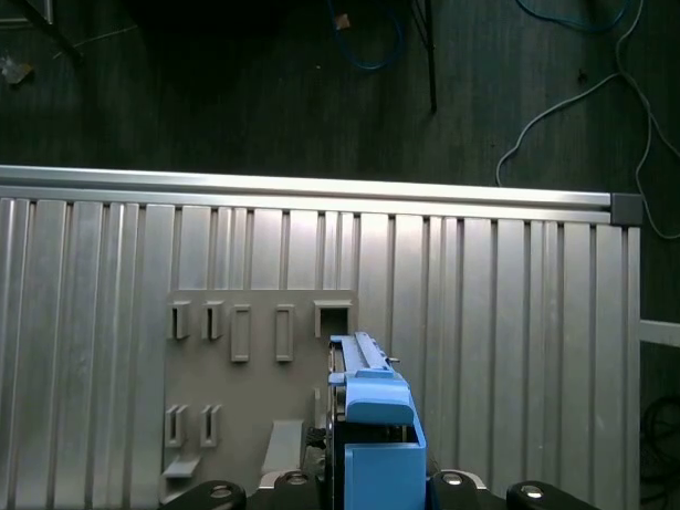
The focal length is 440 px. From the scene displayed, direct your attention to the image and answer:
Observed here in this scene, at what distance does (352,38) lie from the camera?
1.37m

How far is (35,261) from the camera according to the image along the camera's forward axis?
0.47 metres

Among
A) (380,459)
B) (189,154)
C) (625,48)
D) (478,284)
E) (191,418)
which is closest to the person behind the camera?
(380,459)

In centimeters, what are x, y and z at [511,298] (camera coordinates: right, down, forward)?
(19.7, 5.0, 50.0)

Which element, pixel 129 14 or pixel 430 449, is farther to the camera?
pixel 129 14

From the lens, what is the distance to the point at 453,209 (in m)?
0.50

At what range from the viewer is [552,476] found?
0.49 m

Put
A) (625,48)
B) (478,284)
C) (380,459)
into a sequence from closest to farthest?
(380,459)
(478,284)
(625,48)

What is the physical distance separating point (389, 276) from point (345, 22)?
1.15 m

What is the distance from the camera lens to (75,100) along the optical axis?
51.62 inches

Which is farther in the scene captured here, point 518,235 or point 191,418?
point 518,235

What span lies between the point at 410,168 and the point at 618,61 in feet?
2.59

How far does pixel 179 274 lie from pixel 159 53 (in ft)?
3.72

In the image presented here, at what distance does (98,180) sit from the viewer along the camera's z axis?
481mm

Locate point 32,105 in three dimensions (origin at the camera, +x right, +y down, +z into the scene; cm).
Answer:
(-92.0, -44.7, 130.2)

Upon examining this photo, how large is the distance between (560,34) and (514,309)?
51.44 inches

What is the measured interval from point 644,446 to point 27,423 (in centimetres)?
160.8

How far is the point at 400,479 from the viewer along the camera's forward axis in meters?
0.11

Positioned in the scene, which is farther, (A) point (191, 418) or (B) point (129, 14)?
(B) point (129, 14)

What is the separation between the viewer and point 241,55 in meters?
1.35

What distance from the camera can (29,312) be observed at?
1.539ft

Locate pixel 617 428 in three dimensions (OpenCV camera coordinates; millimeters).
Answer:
(321, 201, 497)

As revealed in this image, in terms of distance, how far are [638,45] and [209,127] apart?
4.646 feet
